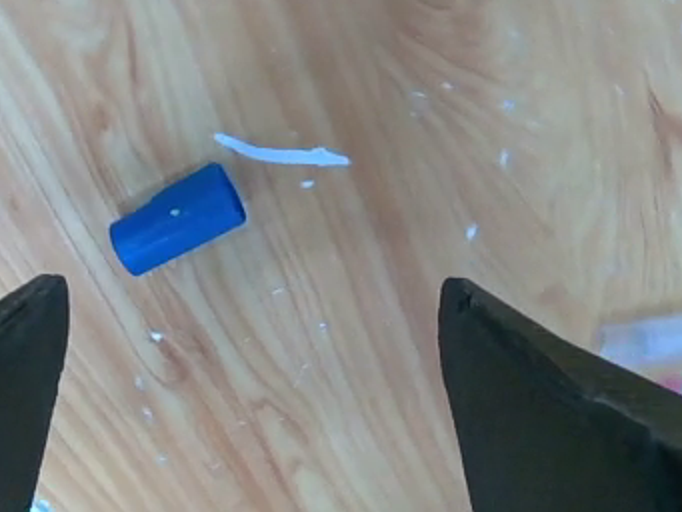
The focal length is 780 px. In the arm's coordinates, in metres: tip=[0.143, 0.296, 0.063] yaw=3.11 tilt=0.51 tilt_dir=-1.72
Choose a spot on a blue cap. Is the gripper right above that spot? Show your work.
Blue cap: pixel (199, 207)
Going straight down, the gripper lands at: (221, 215)
Offset right in the image ~ -0.005 m
Offset up in the image ~ 0.002 m
Image right, in the arm's axes = (cos(yaw), sin(yaw)) = (cos(3.11), sin(3.11)) = (-1.000, 0.032)
Image up, in the arm's axes = (-sin(yaw), cos(yaw)) = (-0.032, -1.000)
Move = offset right * image right + offset up * image up = -0.005 * (-1.000, 0.032) + 0.002 * (-0.032, -1.000) = (0.005, -0.002) m
Goal = tip + move = (0.143, 0.296) + (0.005, -0.002) = (0.148, 0.294) m
Length of the move = sqrt(0.005**2 + (-0.002)**2) = 0.005 m
Lined up (within 0.02 m)? 0.005 < 0.02, so yes
